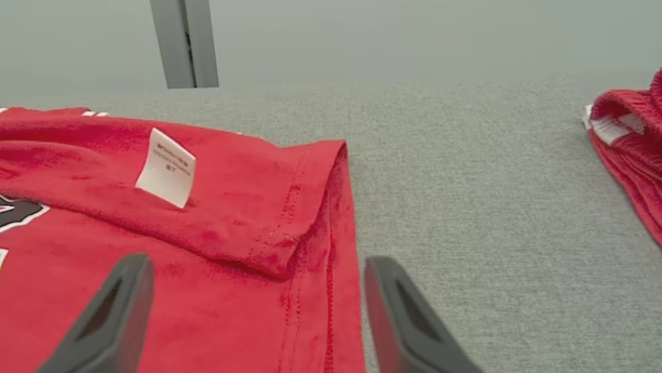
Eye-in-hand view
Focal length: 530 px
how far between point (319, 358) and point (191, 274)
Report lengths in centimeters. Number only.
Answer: 7.0
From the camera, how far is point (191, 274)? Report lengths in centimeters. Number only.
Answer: 22.8
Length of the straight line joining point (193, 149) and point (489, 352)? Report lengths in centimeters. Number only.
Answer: 18.2
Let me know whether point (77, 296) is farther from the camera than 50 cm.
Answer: no
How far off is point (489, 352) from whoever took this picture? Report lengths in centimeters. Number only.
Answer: 21.1
